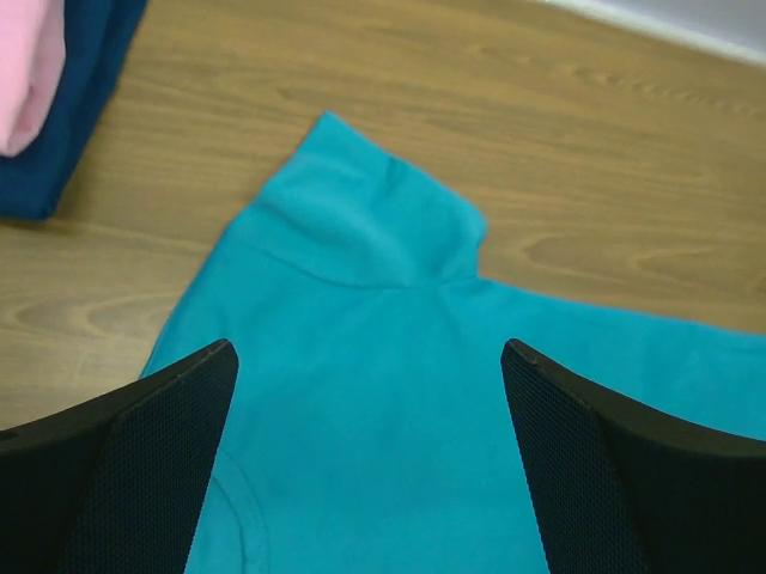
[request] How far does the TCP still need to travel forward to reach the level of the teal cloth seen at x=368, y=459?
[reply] approx. 0.030 m
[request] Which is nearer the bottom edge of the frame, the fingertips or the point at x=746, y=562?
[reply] the point at x=746, y=562
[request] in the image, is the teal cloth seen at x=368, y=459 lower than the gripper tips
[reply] yes
